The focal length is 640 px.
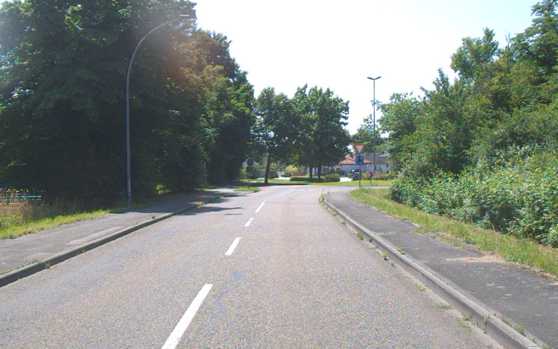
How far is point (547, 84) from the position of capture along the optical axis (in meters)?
36.0

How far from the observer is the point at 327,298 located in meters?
7.63

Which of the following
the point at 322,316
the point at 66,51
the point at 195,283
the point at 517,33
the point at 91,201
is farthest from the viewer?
the point at 517,33

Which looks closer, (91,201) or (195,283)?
(195,283)

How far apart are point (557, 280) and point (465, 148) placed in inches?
944

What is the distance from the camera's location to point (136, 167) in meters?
32.0

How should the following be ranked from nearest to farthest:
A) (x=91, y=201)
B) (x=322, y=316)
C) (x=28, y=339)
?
(x=28, y=339)
(x=322, y=316)
(x=91, y=201)

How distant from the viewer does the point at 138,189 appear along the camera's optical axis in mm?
32161

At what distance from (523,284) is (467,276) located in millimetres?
962

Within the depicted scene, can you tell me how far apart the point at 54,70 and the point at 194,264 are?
1924cm

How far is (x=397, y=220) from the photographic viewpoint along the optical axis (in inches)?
694

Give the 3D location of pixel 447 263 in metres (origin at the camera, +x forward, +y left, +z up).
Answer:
(9.73, -2.59, -1.30)

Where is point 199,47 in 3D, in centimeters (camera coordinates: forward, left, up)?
(4510, 561, 858)

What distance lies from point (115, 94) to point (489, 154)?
673 inches

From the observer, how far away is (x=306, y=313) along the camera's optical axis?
684 cm

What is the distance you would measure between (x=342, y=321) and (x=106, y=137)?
85.2 feet

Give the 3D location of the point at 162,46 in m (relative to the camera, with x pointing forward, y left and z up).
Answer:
(32.66, 5.92, 6.21)

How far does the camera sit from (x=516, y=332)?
563cm

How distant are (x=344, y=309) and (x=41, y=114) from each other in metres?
23.7

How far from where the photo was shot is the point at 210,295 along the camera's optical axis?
25.8 feet

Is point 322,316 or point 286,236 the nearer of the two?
point 322,316

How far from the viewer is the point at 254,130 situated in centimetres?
7081
